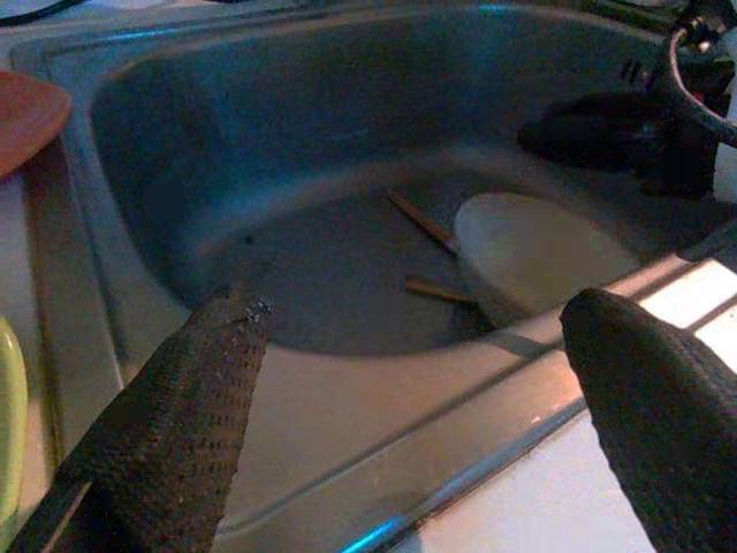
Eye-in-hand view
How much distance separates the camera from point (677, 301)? Estimated at 18.5 cm.
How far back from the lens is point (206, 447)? 6.8 cm, roughly.
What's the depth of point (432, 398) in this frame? The camera is 15.2 cm from point (432, 398).
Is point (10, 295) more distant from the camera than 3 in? Yes.
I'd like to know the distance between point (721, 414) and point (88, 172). Around 26.4 cm, point to point.
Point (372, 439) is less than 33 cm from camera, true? Yes.
